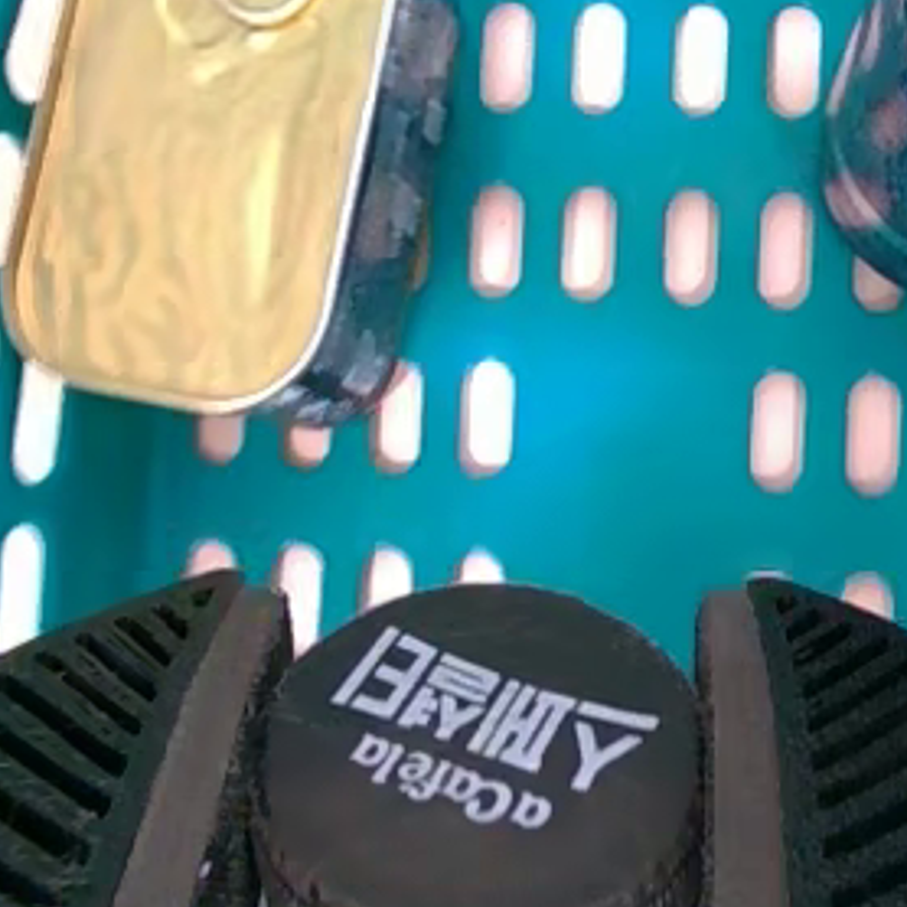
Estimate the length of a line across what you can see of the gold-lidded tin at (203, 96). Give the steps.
Actual span ≈ 6.7 cm
Opposite edges: (50, 66), (440, 144)
Span in pixels = √((440 - 50)² + (144 - 66)²) = 398 px
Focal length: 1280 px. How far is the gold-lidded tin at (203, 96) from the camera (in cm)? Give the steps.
Depth = focal length · actual span / span in pixels = 1280 · 6.7 / 398 = 21.5 cm
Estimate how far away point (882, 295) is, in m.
0.243
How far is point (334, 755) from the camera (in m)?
0.106
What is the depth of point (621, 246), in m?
0.247
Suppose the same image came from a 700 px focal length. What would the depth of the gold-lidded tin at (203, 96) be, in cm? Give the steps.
Depth = focal length · actual span / span in pixels = 700 · 6.7 / 398 = 11.8 cm
